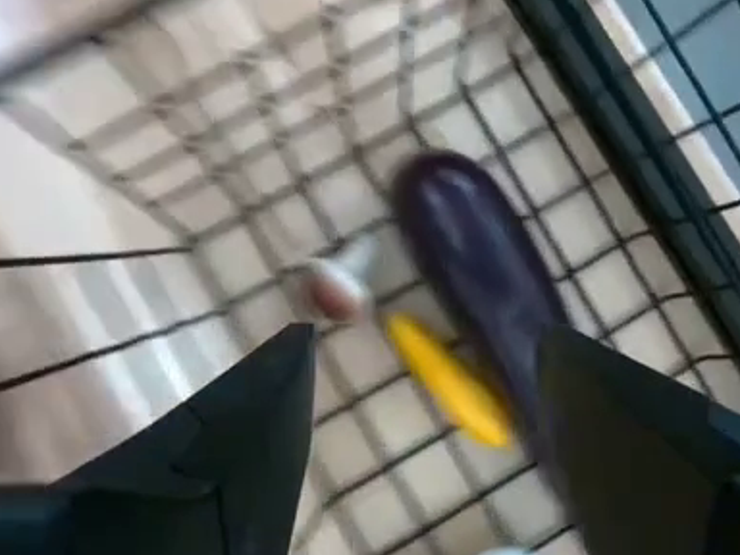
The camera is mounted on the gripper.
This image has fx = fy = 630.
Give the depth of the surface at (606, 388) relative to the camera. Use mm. Roughly 81 mm.
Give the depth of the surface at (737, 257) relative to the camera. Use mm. Roughly 241 mm.
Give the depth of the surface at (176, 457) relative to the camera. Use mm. Roughly 63 mm.
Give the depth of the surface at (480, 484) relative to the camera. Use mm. Roughly 250 mm.
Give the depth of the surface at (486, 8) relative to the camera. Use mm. Roughly 257 mm.
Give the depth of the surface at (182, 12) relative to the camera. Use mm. Roughly 250 mm.
